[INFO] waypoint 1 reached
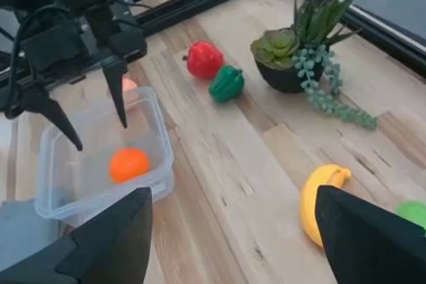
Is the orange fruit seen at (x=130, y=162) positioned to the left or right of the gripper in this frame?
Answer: Left
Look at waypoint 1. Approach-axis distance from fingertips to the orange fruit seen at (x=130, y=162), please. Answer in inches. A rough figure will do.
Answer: 13 inches
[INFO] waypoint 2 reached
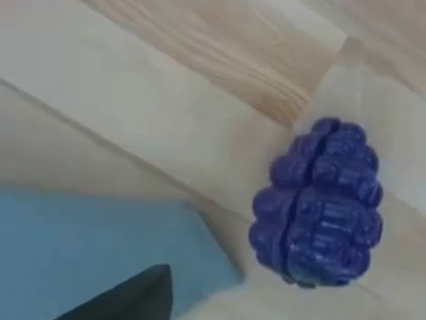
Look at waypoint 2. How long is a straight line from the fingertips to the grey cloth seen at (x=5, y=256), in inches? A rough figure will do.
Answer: 5 inches
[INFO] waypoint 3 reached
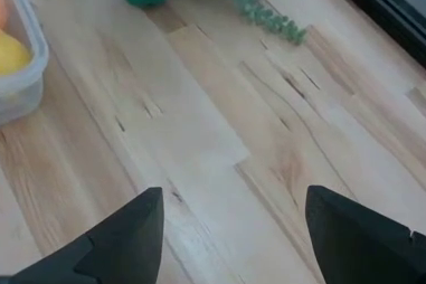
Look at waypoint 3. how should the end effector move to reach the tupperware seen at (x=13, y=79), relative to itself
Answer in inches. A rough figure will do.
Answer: 5 inches left, 0 inches up and 5 inches forward
